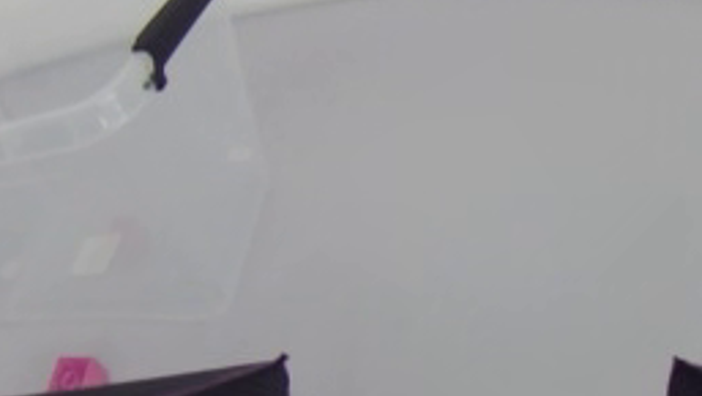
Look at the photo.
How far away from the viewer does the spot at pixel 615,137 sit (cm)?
41.3 centimetres.
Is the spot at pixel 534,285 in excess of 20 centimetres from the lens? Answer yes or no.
Yes.
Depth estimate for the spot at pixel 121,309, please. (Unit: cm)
40.4 centimetres.
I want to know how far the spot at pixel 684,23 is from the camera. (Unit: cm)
50.4 centimetres.
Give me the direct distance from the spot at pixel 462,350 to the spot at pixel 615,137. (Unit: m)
0.201 metres.
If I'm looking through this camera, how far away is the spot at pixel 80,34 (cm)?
42.7 centimetres.
